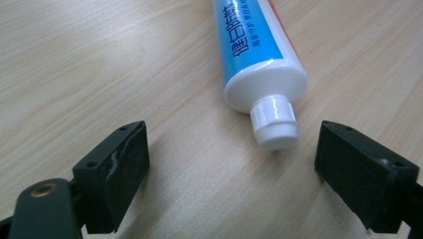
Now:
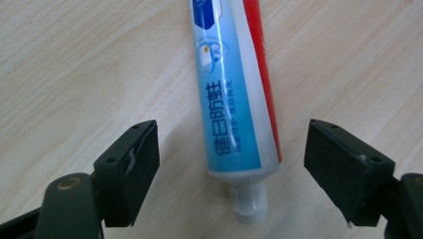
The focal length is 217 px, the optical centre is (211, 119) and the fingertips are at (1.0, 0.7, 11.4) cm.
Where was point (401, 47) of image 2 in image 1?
[406, 24]
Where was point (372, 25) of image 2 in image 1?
[371, 11]
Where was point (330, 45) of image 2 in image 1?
[336, 23]
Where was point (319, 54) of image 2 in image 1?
[327, 29]
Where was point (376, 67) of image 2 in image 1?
[387, 38]
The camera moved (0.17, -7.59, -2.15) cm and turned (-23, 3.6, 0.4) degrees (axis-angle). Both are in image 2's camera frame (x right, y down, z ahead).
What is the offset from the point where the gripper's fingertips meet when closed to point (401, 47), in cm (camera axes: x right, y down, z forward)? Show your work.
Match in image 1: (406, 24)
Lens distortion: small
With the camera's turn undone = (406, 24) rotated by (23, -3.6, -0.4) degrees = (438, -101)
Shift in y = -101 - 47 = -148 px
Pixels from centre = -101 - 119 = -220 px
Depth = (focal length × move down - pixels from centre × move ahead) / shift = (217 × (-7.59) - (-220) × (-2.15)) / (-148) = (-1647.03 - 473) / (-148) = -2120.03 / (-148) = 14.3 cm
Right of the camera = (x - centre x) × depth / focal length = (401 - 211) × 14.3 / 217 = 12.5 cm
Down from the camera = (y - centre y) × depth / focal length = (47 - 119) × 14.3 / 217 = -4.7 cm
Offset = (right, down, depth) - fingertips = (12.5, -4.7, 14.3) - (1.0, 0.7, 11.4) = (11.5, -5.4, 2.9) cm
Between the fingers? no
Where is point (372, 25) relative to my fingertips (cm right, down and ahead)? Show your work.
Match in image 1: (371, 11)
Lens distortion: small
With the camera's turn undone = (371, 11) rotated by (23, -3.6, -0.4) degrees = (402, -125)
Shift in y = -125 - 25 = -150 px
Pixels from centre = -125 - 119 = -244 px
Depth = (focal length × move down - pixels from centre × move ahead) / shift = (217 × (-7.59) - (-244) × (-2.15)) / (-150) = (-1647.03 - 524.6) / (-150) = -2171.63 / (-150) = 14.5 cm
Right of the camera ≈ 10.9 cm
Down from the camera ≈ -6.4 cm
Offset = (right, down, depth) - fingertips = (10.9, -6.4, 14.5) - (1.0, 0.7, 11.4) = (9.9, -7.1, 3.1) cm
Between the fingers? no
